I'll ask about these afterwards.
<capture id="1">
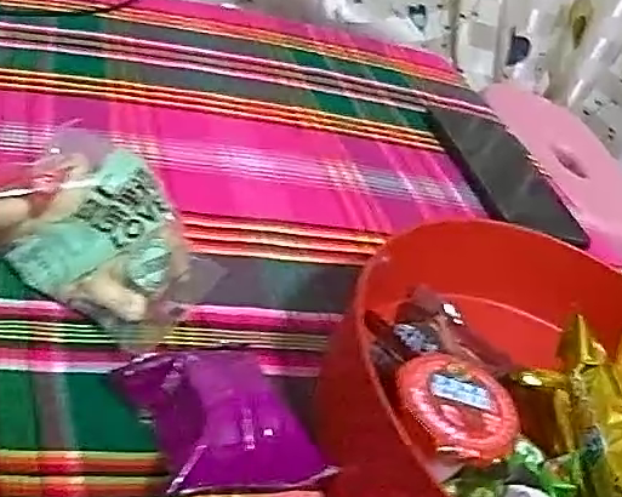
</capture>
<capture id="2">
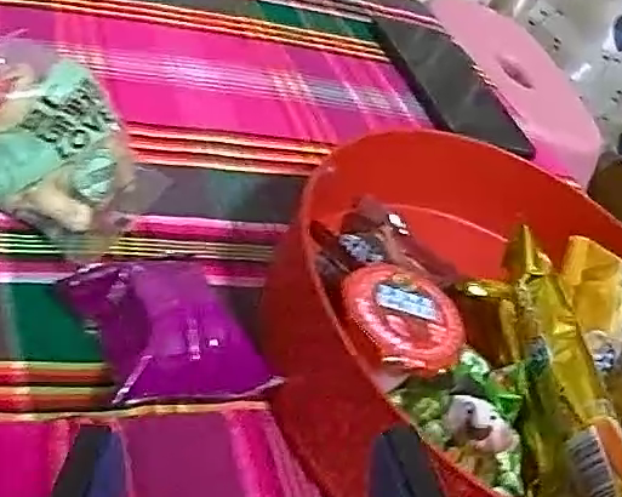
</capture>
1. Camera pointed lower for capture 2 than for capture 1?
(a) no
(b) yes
b
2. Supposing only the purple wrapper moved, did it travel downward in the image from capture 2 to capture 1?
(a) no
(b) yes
b
